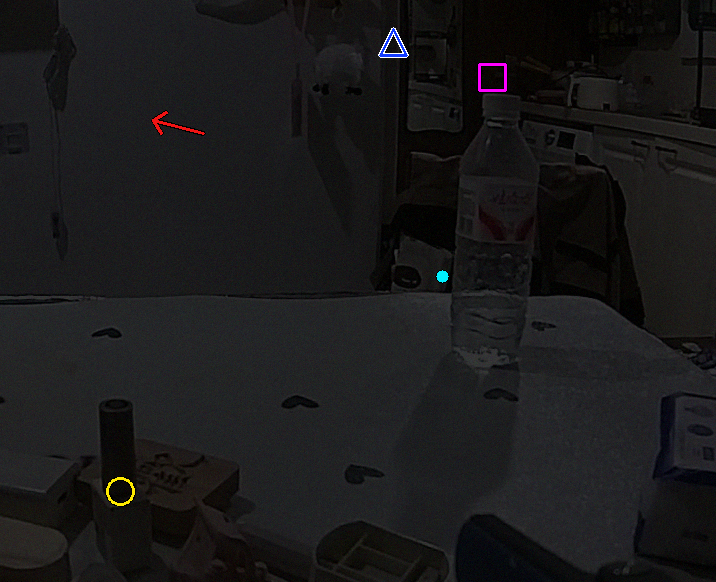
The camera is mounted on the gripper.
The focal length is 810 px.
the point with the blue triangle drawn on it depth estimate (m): 1.40
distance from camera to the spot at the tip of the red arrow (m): 1.35
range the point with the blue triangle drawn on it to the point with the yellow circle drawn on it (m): 1.18
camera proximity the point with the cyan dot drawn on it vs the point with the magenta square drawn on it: point with the cyan dot drawn on it
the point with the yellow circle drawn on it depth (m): 0.36
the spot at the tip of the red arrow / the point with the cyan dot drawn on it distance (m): 0.57
